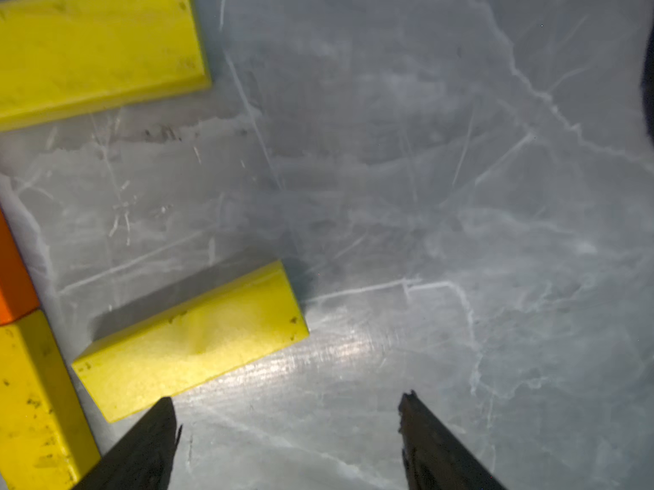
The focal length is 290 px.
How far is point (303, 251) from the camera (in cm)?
12.5
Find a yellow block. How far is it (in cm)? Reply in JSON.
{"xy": [242, 322], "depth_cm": 11.3}
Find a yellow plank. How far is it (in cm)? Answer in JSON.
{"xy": [6, 364], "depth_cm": 11.0}
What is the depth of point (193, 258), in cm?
12.2
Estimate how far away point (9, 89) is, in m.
0.091
